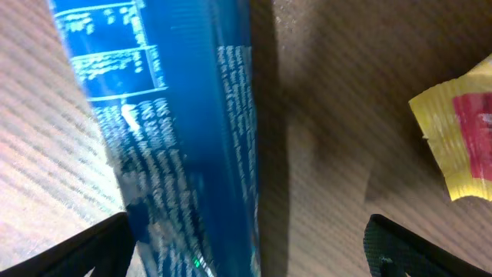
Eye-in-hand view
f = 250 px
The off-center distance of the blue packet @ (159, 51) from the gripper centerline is 1.6 centimetres to the left.
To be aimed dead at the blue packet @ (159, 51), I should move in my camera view up.
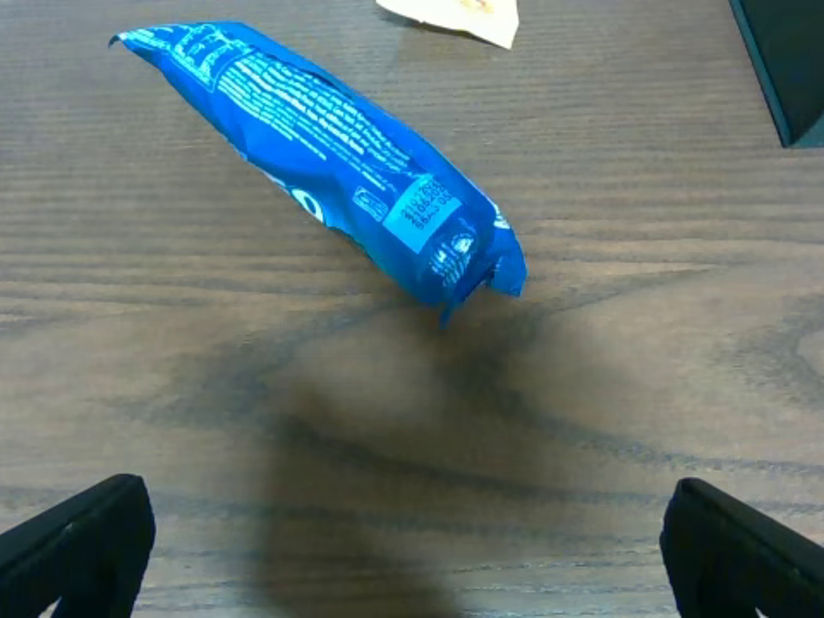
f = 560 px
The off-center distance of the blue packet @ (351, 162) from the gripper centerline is 1.7 centimetres to the left.
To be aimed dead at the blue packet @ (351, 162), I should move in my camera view up.
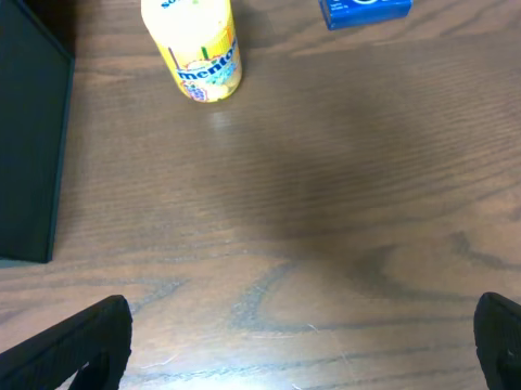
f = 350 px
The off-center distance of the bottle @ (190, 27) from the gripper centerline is 6.8 centimetres to the left.
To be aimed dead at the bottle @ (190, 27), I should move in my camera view up.
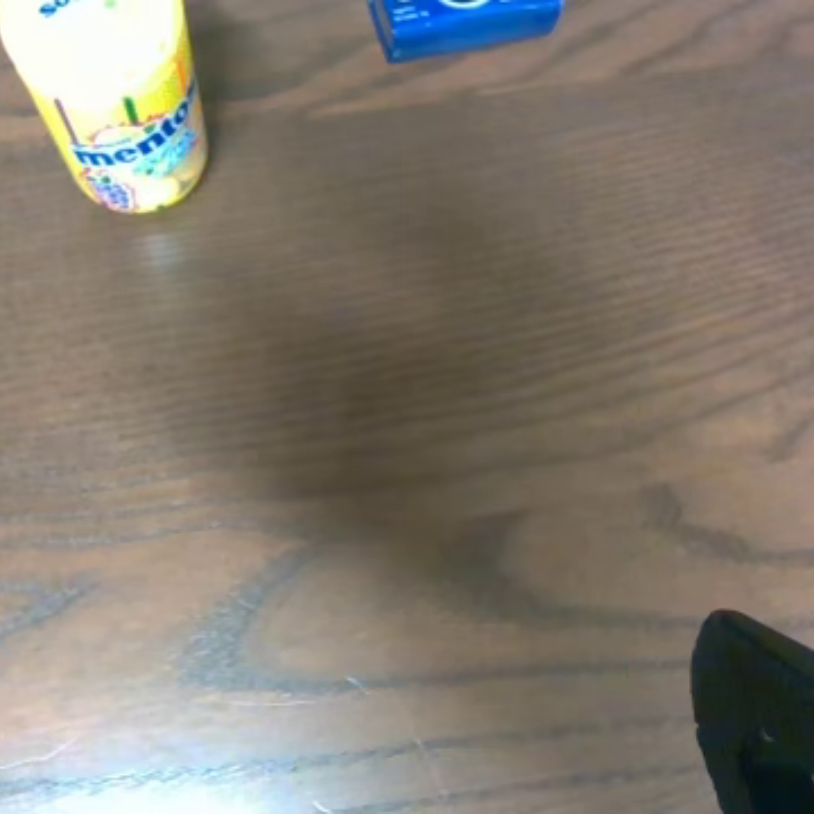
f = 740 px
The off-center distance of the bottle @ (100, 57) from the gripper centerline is 6.8 centimetres to the left.
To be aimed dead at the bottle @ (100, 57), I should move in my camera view up.
